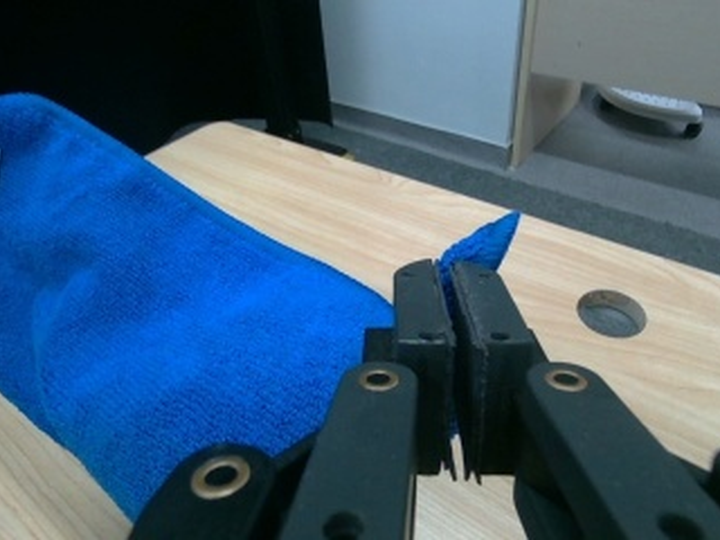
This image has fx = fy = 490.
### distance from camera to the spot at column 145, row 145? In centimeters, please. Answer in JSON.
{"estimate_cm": 167.0}

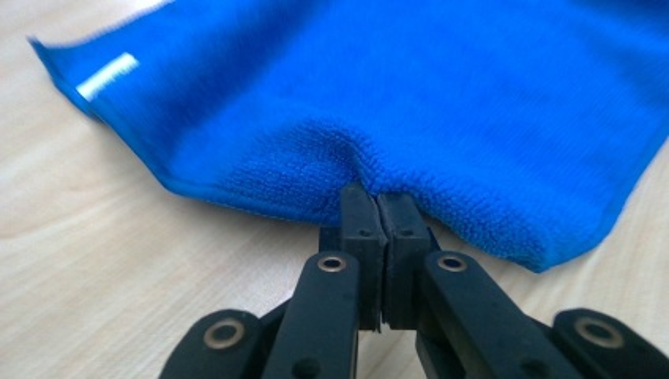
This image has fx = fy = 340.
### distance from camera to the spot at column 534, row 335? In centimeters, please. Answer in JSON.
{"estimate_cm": 5.2}

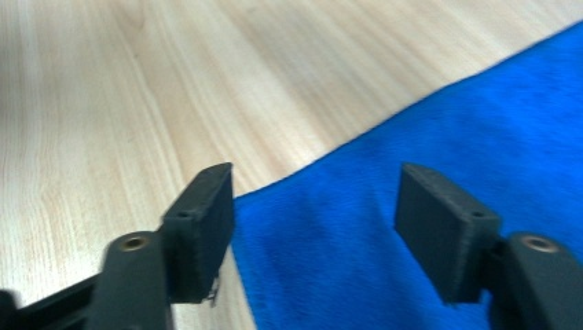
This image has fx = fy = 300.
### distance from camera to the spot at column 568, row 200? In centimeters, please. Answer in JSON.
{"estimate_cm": 12.3}

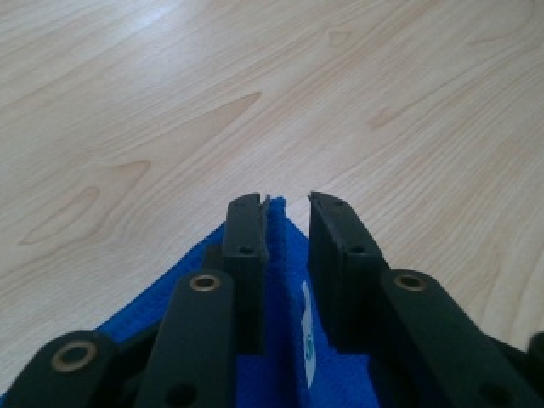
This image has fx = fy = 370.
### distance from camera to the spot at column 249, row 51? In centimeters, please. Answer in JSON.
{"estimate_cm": 21.1}

